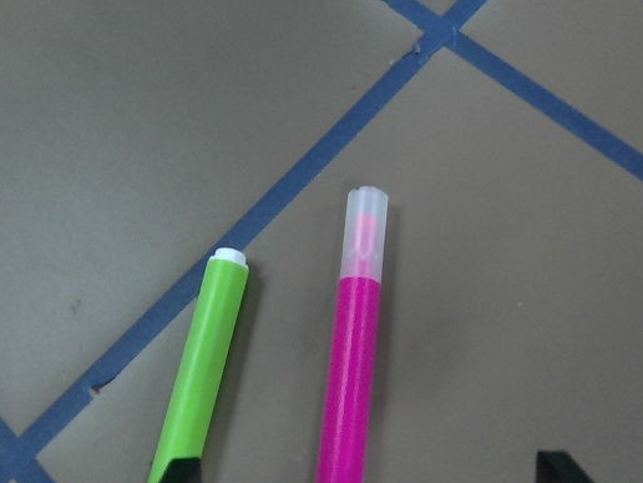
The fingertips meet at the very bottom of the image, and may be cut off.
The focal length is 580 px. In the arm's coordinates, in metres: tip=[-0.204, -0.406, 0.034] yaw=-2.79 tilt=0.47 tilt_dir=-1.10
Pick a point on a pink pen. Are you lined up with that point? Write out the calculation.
Pink pen: pixel (350, 426)
Going straight down, the gripper lands at: (365, 472)
Gap right in the image ≈ -0.004 m
Gap up in the image ≈ 0.015 m
Image right, in the arm's axes = (cos(yaw), sin(yaw)) = (cos(-2.79), sin(-2.79)) = (-0.939, -0.344)
Image up, in the arm's axes = (-sin(yaw), cos(yaw)) = (0.344, -0.939)
Move = gap right * image right + gap up * image up = -0.004 * (-0.939, -0.344) + 0.015 * (0.344, -0.939) = (0.009, -0.013) m
New position = tip + move = (-0.204, -0.406) + (0.009, -0.013) = (-0.195, -0.419) m
Length of the move = sqrt(0.009^2 + (-0.013)^2) = 0.016 m
Lined up (within 0.02 m)? 0.016 < 0.02, so yes
